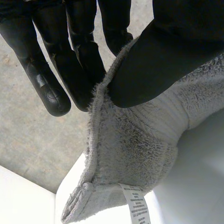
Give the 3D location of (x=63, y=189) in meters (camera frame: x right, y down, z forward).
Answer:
(-0.177, 0.281, 0.655)

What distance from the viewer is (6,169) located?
2.077 ft

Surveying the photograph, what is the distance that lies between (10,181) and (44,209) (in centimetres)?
14.5

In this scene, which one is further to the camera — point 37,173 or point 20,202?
point 37,173

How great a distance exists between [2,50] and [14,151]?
352mm

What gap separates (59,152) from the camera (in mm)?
696

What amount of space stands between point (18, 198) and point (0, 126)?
24.9cm

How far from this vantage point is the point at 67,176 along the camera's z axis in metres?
0.695

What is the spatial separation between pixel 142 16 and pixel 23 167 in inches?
28.84

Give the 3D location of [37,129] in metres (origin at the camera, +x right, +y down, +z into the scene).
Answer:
(-0.272, 0.064, 0.660)

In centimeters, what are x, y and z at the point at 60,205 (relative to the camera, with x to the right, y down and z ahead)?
(-16.9, 30.6, 59.0)

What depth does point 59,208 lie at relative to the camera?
0.582 m

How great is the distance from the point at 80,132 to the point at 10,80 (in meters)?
0.305

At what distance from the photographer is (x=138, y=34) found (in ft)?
2.375

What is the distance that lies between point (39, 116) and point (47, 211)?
32.2 centimetres

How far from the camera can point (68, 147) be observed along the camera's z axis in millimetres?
702

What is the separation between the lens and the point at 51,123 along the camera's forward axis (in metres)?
0.671

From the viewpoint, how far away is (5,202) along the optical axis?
19.77 inches

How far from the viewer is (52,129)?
2.218 ft

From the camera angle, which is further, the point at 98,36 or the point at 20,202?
the point at 98,36

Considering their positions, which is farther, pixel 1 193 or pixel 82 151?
pixel 82 151
